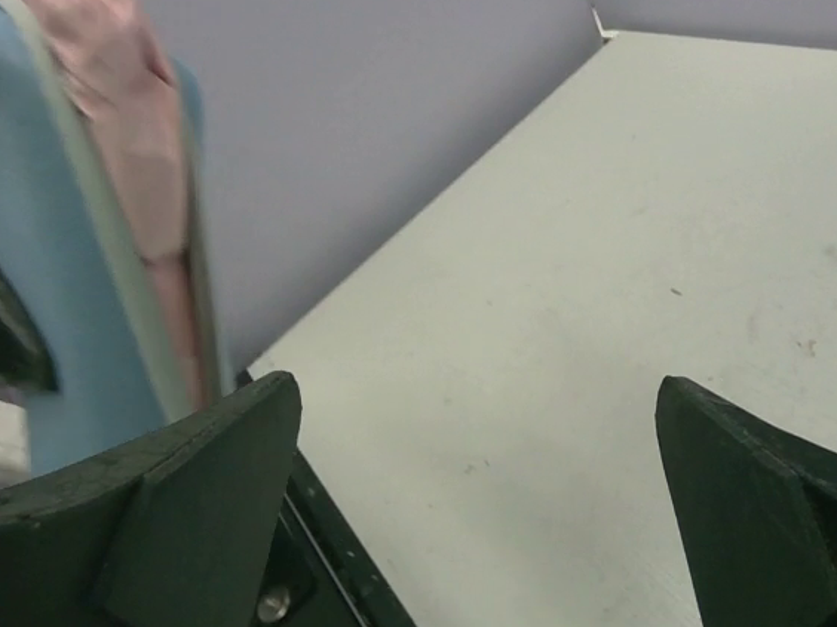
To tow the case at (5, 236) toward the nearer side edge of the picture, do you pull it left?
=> Yes.
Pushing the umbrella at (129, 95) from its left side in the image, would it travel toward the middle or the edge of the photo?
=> The middle.
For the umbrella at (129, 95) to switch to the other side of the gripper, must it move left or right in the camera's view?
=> Right.
